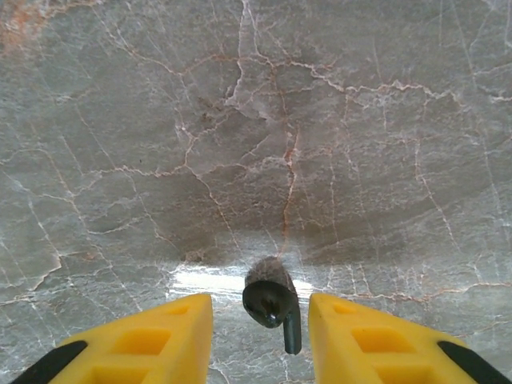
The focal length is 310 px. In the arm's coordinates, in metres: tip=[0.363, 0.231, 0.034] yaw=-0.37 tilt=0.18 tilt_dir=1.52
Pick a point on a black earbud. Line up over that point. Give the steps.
Black earbud: at (273, 302)
Spot straight below the gripper: (262, 284)
Error right in the image ≈ 0.004 m
Error up in the image ≈ -0.005 m
Image right, in the arm's axes = (cos(yaw), sin(yaw)) = (cos(-0.37), sin(-0.37)) = (0.932, -0.362)
Image up, in the arm's axes = (-sin(yaw), cos(yaw)) = (0.362, 0.932)
Move = error right · image right + error up · image up = 0.004 · (0.932, -0.362) + (-0.005) · (0.362, 0.932) = (0.002, -0.006) m
Target = tip + move = (0.363, 0.231) + (0.002, -0.006) = (0.365, 0.225) m
Length of the move = √(0.002² + (-0.006)²) = 0.006 m
Lined up already (within 0.02 m)? 0.006 < 0.02, so yes
